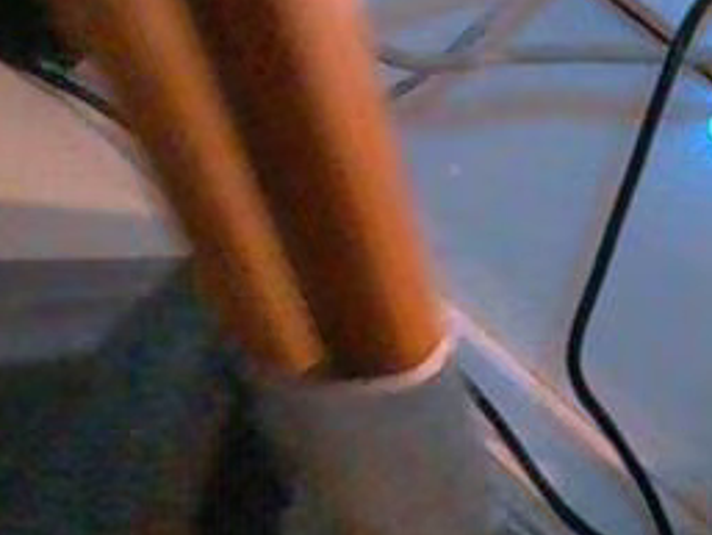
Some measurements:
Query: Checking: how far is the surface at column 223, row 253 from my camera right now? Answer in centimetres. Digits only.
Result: 6.4
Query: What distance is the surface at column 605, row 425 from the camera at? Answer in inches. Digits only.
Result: 17.4
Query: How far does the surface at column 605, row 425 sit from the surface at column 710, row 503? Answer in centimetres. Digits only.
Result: 7.9
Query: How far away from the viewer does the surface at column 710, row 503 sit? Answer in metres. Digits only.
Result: 0.479
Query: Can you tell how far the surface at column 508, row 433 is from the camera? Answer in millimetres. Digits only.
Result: 486
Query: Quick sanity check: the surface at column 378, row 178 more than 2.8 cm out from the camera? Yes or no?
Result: Yes
